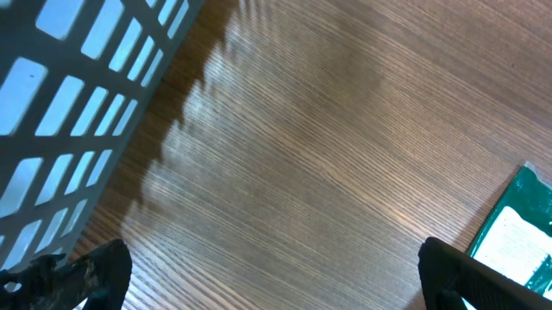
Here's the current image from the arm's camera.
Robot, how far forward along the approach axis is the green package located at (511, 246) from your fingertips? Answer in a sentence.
Measured along the approach axis, the fingertips are short of the green package located at (511, 246) by 10.8 centimetres.

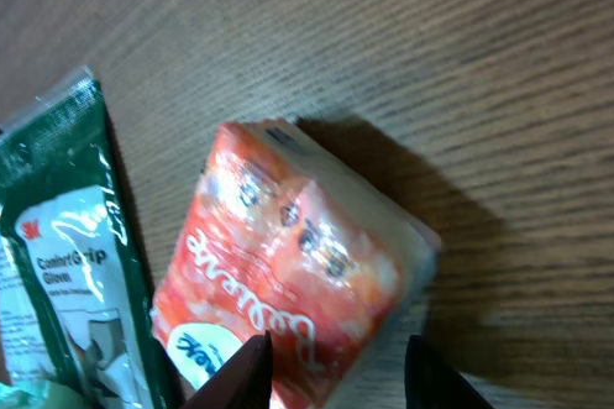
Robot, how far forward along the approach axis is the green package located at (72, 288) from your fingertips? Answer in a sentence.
Measured along the approach axis, the fingertips are short of the green package located at (72, 288) by 6.3 centimetres.

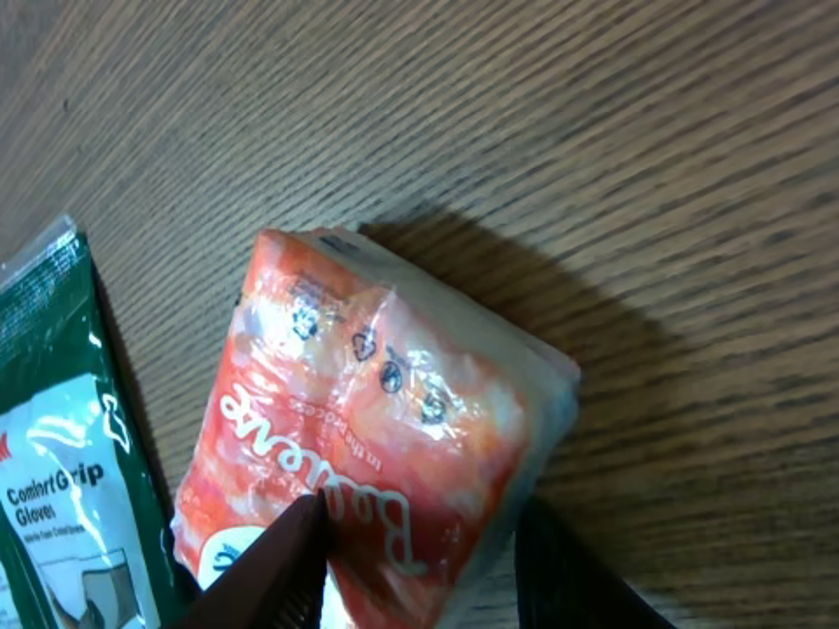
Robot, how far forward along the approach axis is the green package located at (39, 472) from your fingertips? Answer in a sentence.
Measured along the approach axis, the fingertips are short of the green package located at (39, 472) by 5.4 centimetres.

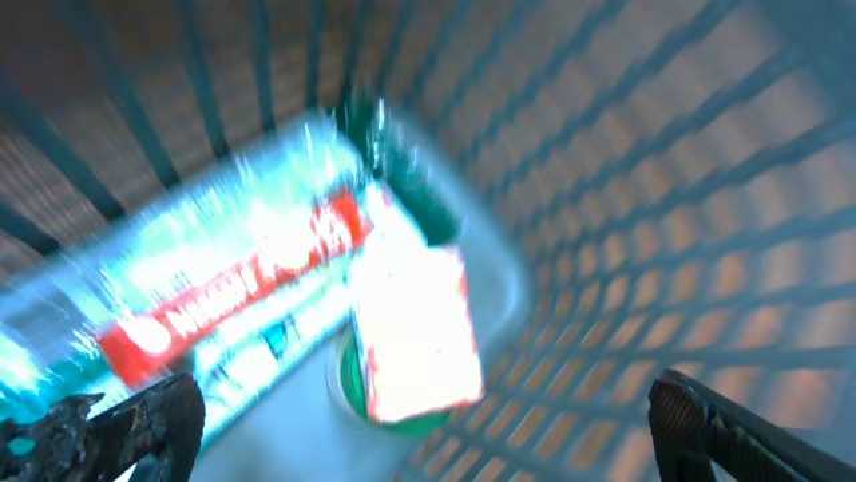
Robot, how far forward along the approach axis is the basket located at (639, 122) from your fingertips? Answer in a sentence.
Measured along the approach axis, the fingertips are short of the basket located at (639, 122) by 16.5 centimetres.

